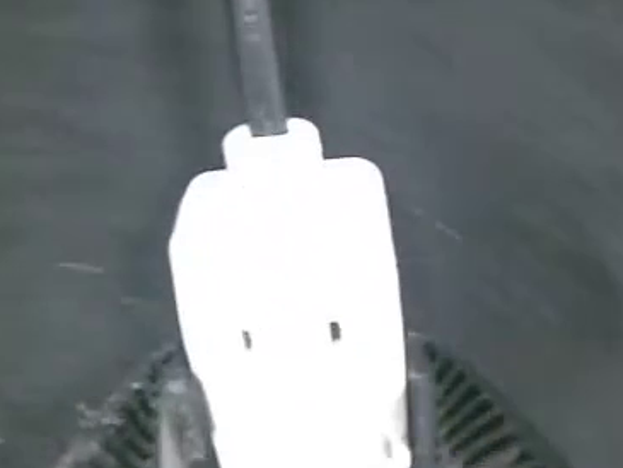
Find the distance between the spot at pixel (x=606, y=152) and the camera. Give it in metres.
Answer:
Approx. 0.129 m
Find the distance between the spot at pixel (x=557, y=43) and the camera. Give it in metres.
Answer:
Approx. 0.121 m
Find the distance between the spot at pixel (x=262, y=98) and the camera. Give it in metres.
Answer:
Approx. 0.107 m
Find the distance between the spot at pixel (x=408, y=183) and the camera. Give it in metres.
Answer:
Approx. 0.126 m
Find the distance between the spot at pixel (x=463, y=458) and the camera. Give it in metres.
Answer:
Approx. 0.098 m
